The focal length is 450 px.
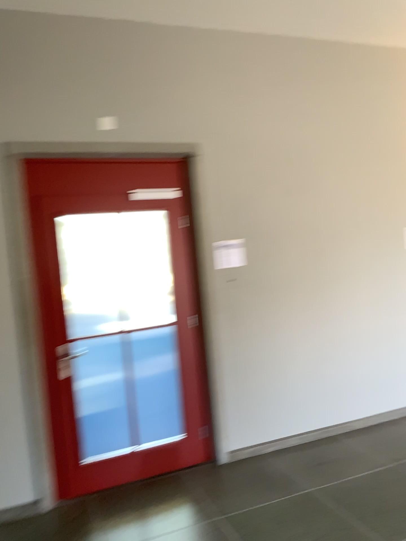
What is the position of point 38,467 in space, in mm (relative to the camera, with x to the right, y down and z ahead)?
(-1105, 1365, 3045)

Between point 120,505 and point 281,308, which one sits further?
point 281,308

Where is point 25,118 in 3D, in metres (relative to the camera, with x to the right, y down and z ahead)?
(-1.19, -0.98, 3.04)

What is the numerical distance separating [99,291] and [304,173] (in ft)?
6.36

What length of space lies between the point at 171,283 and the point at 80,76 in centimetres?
161

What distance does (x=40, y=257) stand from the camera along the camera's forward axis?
10.1ft

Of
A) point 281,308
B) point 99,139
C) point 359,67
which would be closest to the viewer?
point 99,139

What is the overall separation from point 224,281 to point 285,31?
82.6 inches

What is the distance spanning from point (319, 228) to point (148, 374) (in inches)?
72.9

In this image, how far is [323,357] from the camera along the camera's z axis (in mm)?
3840

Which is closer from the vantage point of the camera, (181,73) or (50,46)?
(50,46)

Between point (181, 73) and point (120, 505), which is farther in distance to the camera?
point (181, 73)

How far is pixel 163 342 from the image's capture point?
3420 millimetres

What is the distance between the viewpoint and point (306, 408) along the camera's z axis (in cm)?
378

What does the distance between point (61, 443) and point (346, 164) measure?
3176 mm

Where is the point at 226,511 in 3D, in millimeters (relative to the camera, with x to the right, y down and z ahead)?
(148, 1505, 2754)

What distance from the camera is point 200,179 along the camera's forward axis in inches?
137

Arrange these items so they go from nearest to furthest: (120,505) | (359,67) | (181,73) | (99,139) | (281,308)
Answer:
(120,505)
(99,139)
(181,73)
(281,308)
(359,67)

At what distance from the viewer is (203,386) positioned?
3529mm

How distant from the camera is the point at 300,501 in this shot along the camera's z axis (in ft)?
9.23

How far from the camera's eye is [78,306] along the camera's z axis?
10.5 feet

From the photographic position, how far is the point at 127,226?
334 cm

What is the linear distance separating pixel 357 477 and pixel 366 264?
1759 millimetres
